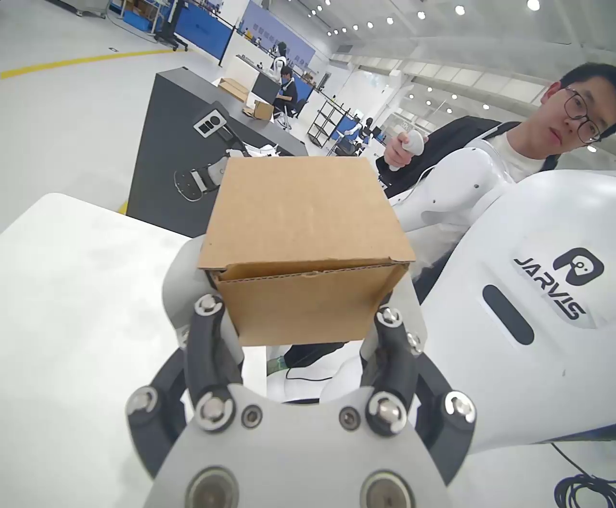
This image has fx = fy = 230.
What's the as-the-crow-flies distance from the spot at pixel (282, 492) to the spot at pixel (203, 390)?
A. 6.8 cm
B. 3.3 cm
B.
What's the as-the-crow-flies distance from the spot at pixel (471, 190) to the spot at pixel (523, 43)?
A. 604.1 cm
B. 410.6 cm
A.
What's the as-the-crow-flies distance from the spot at pixel (461, 93) to the spot at pixel (359, 322)?
A. 743.8 cm
B. 354.4 cm
A.
